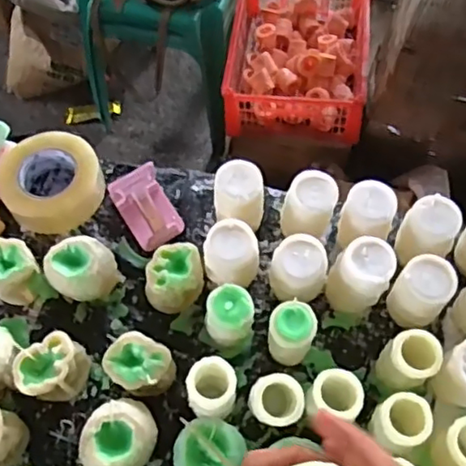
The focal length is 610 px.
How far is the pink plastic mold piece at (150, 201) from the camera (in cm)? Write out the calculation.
Opposite edges: (127, 173), (166, 243)
Actual span ≈ 10.5 cm
Span in pixels = √((166 − 127)² + (243 − 173)²) = 80 px
Distance from the camera = focal length × actual span ÷ span in pixels = 610 × 10.5 ÷ 80 = 80.1 cm
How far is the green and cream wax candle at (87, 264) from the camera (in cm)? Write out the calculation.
Opposite edges: (43, 273), (120, 273)
Actual span ≈ 9.6 cm
Span in pixels = 120 − 43 = 77 px
Distance from the camera = focal length × actual span ÷ span in pixels = 610 × 9.6 ÷ 77 = 76.1 cm
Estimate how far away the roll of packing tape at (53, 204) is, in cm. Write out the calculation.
Opposite edges: (0, 183), (105, 183)
Actual span ≈ 15.0 cm
Span in pixels = 105 − 0 = 105 px
Distance from the camera = focal length × actual span ÷ span in pixels = 610 × 15.0 ÷ 105 = 87.1 cm
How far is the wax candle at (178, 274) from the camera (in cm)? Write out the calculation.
Opposite edges: (175, 242), (175, 315)
Actual span ≈ 8.9 cm
Span in pixels = 315 − 242 = 73 px
Distance from the camera = focal length × actual span ÷ span in pixels = 610 × 8.9 ÷ 73 = 74.4 cm
